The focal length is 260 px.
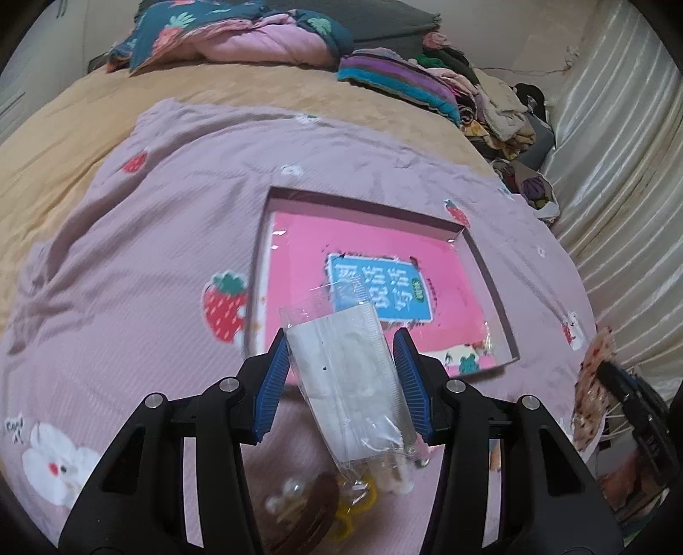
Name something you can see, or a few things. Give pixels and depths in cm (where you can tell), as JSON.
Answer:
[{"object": "yellow hair tie", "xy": [359, 508]}, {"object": "lilac strawberry-print sheet", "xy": [150, 256], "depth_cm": 22.0}, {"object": "shallow box", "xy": [491, 273]}, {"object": "pale curtain", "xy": [619, 179]}, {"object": "clear plastic packet", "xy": [350, 376]}]

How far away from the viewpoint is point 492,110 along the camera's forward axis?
1244 millimetres

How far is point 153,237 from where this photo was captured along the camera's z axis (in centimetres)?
23.2

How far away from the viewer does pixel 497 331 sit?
0.296m

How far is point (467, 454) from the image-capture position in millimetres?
46

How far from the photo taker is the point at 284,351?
110 millimetres

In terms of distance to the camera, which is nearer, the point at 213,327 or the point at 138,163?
the point at 213,327

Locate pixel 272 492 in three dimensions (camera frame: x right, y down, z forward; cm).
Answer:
(-5.4, 17.5, 14.8)

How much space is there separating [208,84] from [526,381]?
3.357 ft

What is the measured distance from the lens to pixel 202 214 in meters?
0.269

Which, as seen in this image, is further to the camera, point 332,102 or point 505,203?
point 332,102

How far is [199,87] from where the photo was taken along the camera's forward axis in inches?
21.48

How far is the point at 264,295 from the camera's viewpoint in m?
0.253

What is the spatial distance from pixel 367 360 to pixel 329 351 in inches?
0.67

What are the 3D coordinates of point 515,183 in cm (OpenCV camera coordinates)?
(106.9, -53.8, 128.2)

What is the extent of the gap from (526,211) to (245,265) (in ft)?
2.448

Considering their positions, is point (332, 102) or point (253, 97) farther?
point (332, 102)

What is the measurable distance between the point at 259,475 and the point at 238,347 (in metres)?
0.115
